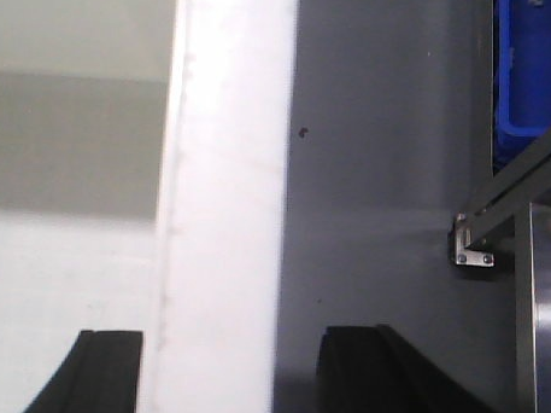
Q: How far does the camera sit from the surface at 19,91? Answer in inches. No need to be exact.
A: About 12 in
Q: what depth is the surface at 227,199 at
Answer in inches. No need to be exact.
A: About 4 in
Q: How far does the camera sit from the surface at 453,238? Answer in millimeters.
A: About 1167 mm
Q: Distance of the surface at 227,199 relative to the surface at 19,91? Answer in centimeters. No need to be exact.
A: About 24 cm
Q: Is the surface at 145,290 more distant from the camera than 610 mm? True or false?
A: False
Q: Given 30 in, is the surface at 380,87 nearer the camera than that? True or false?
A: False
